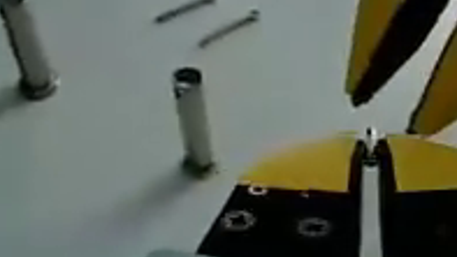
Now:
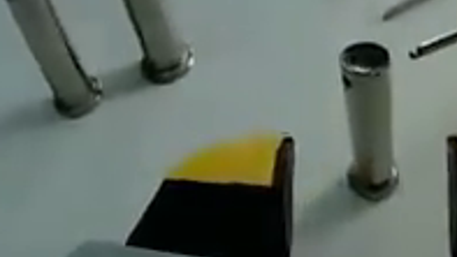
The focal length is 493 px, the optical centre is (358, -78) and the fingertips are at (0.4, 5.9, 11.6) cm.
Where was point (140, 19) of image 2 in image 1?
[22, 51]
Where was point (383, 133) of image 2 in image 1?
[203, 131]
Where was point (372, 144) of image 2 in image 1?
[195, 139]
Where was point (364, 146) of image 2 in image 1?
[190, 140]
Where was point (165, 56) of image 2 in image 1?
[40, 78]
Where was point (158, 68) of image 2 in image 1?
[33, 88]
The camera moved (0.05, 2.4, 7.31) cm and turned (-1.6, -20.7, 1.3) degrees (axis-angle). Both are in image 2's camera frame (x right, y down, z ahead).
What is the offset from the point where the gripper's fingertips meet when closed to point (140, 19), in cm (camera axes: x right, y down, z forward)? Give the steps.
In image 1: (22, 51)
Lens distortion: too large to triangulate
Depth ≈ 19.0 cm
Right of the camera ≈ -9.2 cm
Down from the camera ≈ 4.1 cm
From the fingertips = (right, down, depth) - fingertips = (-9.2, 4.1, 19.0) - (0.4, 5.9, 11.6) = (-9.6, -1.8, 7.4) cm
Between the fingers? no
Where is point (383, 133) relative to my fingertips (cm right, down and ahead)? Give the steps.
In image 1: (203, 131)
Lens distortion: too large to triangulate
Depth ≈ 14.1 cm
Right of the camera ≈ 0.8 cm
Down from the camera ≈ 6.5 cm
From the fingertips = (right, down, depth) - fingertips = (0.8, 6.5, 14.1) - (0.4, 5.9, 11.6) = (0.4, 0.6, 2.5) cm
Between the fingers? no
